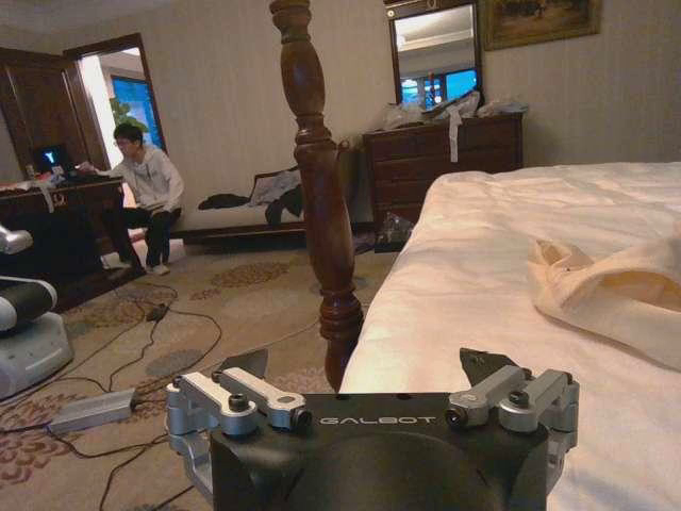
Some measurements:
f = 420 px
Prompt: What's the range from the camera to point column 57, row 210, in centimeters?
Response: 277.3 cm

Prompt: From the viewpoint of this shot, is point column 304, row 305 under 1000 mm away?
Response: no

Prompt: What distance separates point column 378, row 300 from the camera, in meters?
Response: 0.571 m

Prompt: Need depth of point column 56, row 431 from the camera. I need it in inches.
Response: 56.4 in

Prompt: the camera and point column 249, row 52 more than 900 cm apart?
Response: no

